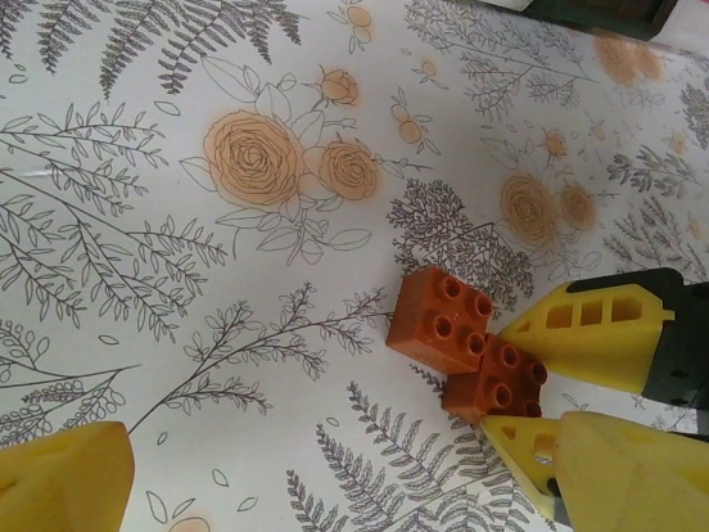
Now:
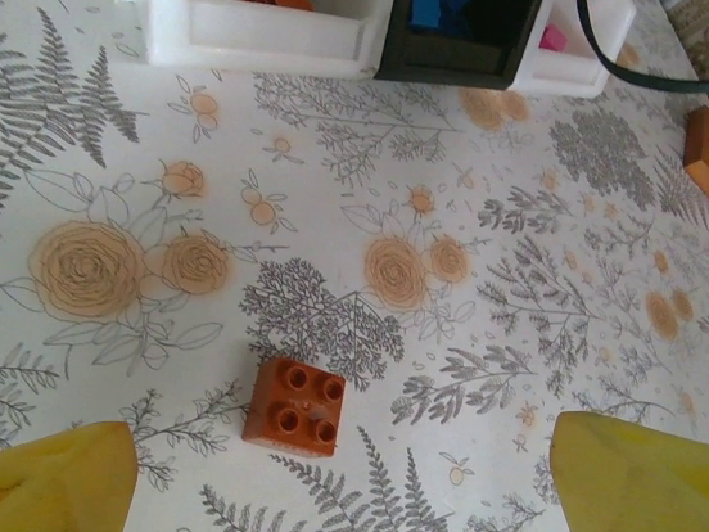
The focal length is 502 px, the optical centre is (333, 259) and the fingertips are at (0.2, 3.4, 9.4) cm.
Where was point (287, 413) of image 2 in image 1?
[441, 319]
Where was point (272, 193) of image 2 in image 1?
[419, 114]
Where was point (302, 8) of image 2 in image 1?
out of view
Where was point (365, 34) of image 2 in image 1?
out of view
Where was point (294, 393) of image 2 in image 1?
[448, 302]
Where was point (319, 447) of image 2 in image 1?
[467, 358]
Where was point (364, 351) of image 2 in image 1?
[497, 281]
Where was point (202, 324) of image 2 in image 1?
[353, 229]
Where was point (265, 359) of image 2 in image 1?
[408, 272]
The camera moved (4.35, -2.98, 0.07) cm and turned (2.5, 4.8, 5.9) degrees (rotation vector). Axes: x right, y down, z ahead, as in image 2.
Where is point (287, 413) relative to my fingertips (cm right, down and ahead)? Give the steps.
Same point in image 1: (441, 319)
Lens distortion: small
Corrected for the turn = (441, 319) rotated by (-2.5, -4.8, -5.9) degrees = (405, 331)
Parallax in x = 405 − 287 = 118 px
Pixels from centre = 405 − 333 = 72 px
Depth = (focal length × move right − pixels from centre × move ahead) ÷ parallax = (502 × 4.35 − 72 × 0.07) ÷ 118 = (2183.7 − 5.04) ÷ 118 = 2178.66 ÷ 118 = 18.5 cm
Right of the camera = (x − centre x) × depth ÷ focal length = (287 − 333) × 18.5 ÷ 502 = -1.7 cm
Down from the camera = (y − centre y) × depth ÷ focal length = (413 − 259) × 18.5 ÷ 502 = 5.7 cm
Offset = (right, down, depth) − fingertips = (-1.7, 5.7, 18.5) − (0.2, 3.4, 9.4) = (-1.9, 2.3, 9.1) cm
Between the fingers? no
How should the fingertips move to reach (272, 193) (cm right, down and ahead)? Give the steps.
Same point in image 1: (419, 114)
Lens distortion: small
Corrected for the turn = (419, 114) rotated by (-2.5, -4.8, -5.9) degrees = (362, 133)
Parallax in x = 362 − 272 = 90 px
Pixels from centre = 362 − 333 = 29 px
Depth = (focal length × move right − pixels from centre × move ahead) ÷ parallax = (502 × 4.35 − 29 × 0.07) ÷ 90 = (2183.7 − 2.03) ÷ 90 = 2181.67 ÷ 90 = 24.2 cm
Right of the camera = (x − centre x) × depth ÷ focal length = (272 − 333) × 24.2 ÷ 502 = -2.9 cm
Down from the camera = (y − centre y) × depth ÷ focal length = (193 − 259) × 24.2 ÷ 502 = -3.2 cm
Offset = (right, down, depth) − fingertips = (-2.9, -3.2, 24.2) − (0.2, 3.4, 9.4) = (-3.1, -6.6, 14.8) cm
Between the fingers? no
